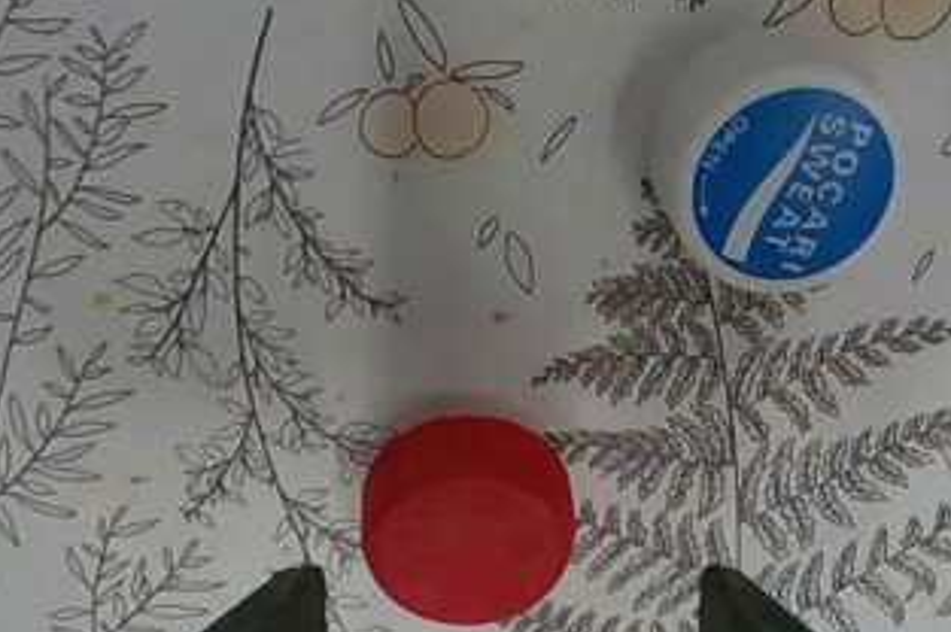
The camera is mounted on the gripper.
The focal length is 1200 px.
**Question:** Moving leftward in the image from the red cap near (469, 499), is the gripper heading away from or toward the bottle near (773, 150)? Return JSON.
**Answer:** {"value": "away from"}

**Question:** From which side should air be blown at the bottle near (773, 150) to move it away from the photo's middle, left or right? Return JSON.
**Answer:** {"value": "left"}

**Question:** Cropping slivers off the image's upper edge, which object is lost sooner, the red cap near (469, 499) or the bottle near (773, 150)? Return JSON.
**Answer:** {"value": "the bottle"}

